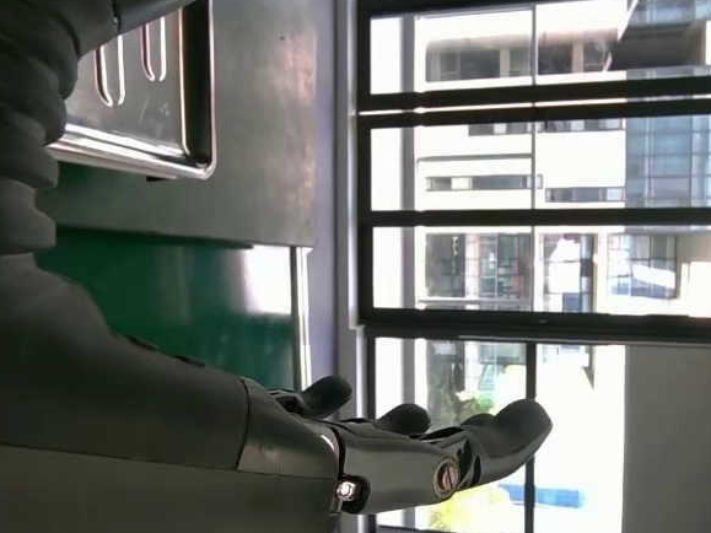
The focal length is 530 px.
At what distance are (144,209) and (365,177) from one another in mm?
1599

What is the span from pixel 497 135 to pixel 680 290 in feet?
2.743

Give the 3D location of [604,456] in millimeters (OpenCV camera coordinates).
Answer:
(897, 683, 1802)

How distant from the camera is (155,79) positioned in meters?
0.365

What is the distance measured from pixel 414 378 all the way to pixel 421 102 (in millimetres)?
1056

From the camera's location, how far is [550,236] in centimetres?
185.1

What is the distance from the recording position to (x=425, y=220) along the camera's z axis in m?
1.999

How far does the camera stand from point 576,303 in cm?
182.3

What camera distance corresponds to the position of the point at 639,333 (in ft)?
5.610

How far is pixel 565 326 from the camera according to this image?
180.7cm

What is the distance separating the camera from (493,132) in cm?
190.9

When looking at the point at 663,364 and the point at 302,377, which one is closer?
the point at 302,377

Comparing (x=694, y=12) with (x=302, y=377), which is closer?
(x=302, y=377)

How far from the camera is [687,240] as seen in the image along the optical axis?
1672 millimetres

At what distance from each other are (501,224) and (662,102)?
671mm

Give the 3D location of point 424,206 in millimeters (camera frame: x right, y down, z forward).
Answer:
(267, -227, 2008)

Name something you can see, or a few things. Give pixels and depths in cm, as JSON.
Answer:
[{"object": "scale tray", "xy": [144, 84], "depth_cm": 35.6}]
